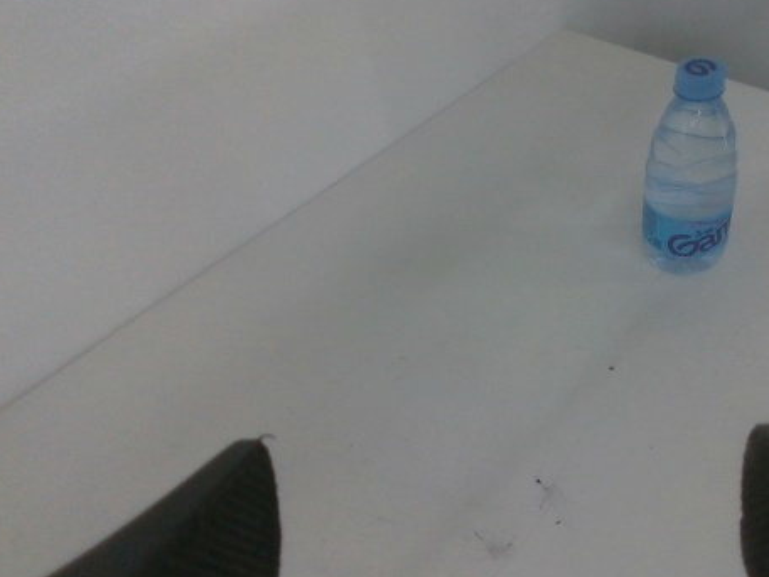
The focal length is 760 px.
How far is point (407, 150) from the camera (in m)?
0.763
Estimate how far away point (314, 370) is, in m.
0.587
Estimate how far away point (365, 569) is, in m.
0.464
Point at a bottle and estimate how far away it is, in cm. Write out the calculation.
Location: (690, 183)
Opposite edges: (645, 162), (736, 167)
Size in the image = √((736 - 645)² + (167 - 162)²) = 91 px
Real size ≈ 6.1 cm
Depth = focal length × real size / size in the image = 760 × 6.1 / 91 = 50.9 cm
